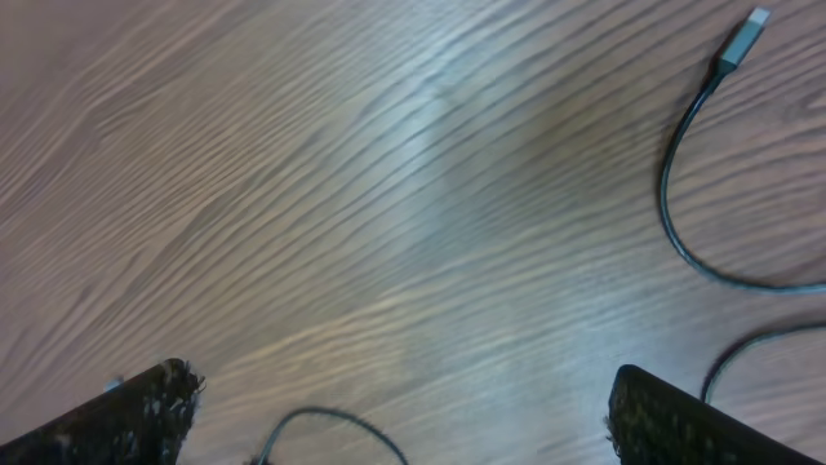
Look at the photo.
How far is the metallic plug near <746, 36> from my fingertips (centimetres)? That's about 23.7 centimeters.
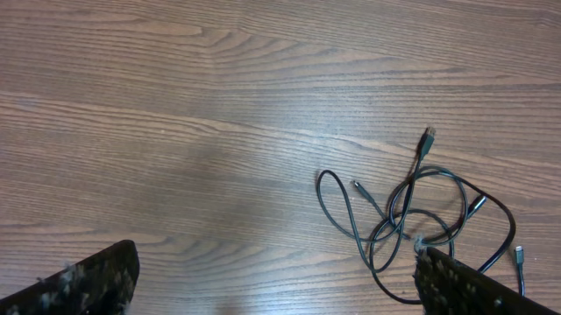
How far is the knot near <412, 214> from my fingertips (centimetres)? That's about 36.2 centimeters.
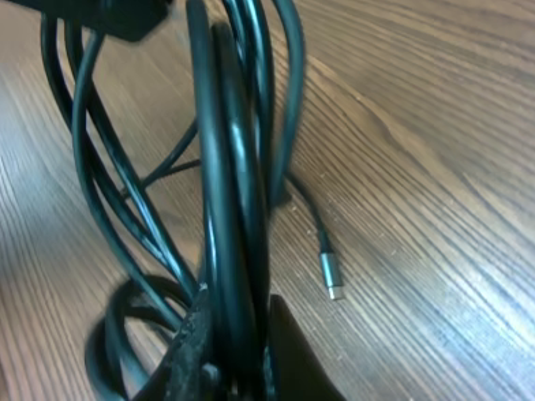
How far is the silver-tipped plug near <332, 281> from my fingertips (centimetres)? That's about 19.3 centimeters.
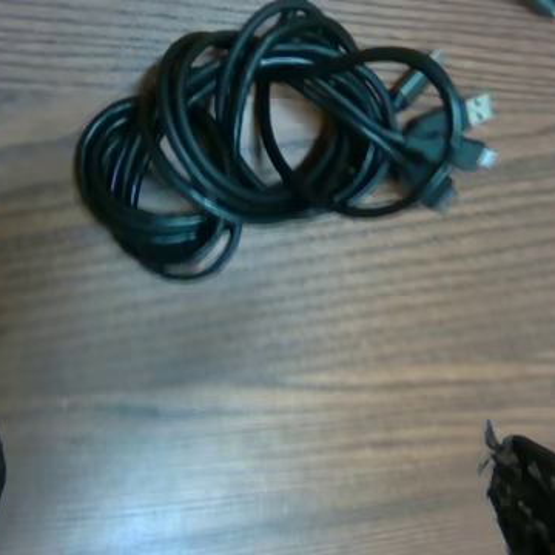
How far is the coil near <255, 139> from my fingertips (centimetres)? That's about 14.6 centimeters.
